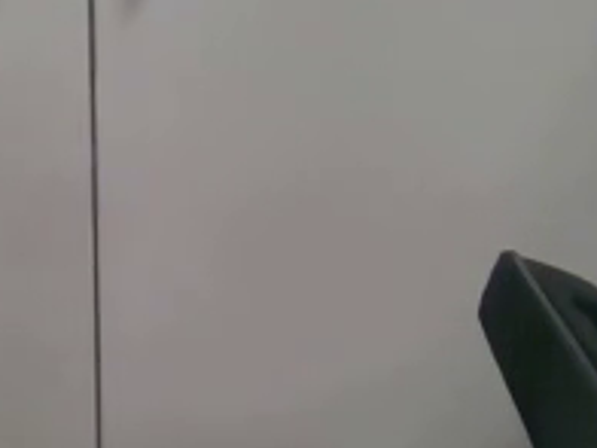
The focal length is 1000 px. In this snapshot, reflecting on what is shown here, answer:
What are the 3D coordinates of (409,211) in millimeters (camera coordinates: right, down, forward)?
(66, -7, 683)

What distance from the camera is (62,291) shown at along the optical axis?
668 mm

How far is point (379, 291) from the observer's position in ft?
2.369

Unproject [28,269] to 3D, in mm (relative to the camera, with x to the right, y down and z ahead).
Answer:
(-180, 29, 651)

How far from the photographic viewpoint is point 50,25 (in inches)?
21.73

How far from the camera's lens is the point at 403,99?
631mm

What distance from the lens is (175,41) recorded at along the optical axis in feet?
1.889

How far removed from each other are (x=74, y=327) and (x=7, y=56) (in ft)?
0.704

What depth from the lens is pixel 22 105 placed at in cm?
57.7

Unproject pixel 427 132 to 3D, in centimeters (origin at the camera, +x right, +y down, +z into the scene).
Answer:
(7.2, -5.4, 64.8)

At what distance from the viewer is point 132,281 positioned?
2.211 ft

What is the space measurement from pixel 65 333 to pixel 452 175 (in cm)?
27.7

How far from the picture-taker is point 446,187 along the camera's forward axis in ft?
2.221

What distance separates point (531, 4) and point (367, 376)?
0.960 ft

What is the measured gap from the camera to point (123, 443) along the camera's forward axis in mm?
774
